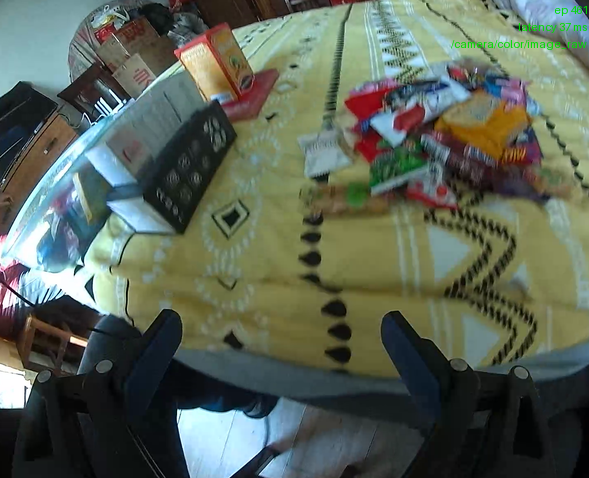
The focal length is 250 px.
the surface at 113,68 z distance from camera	46 inches
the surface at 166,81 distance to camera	10 inches
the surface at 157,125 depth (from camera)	9 inches
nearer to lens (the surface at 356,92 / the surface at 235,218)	the surface at 235,218
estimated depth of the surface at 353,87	14 inches
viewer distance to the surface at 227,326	8 inches
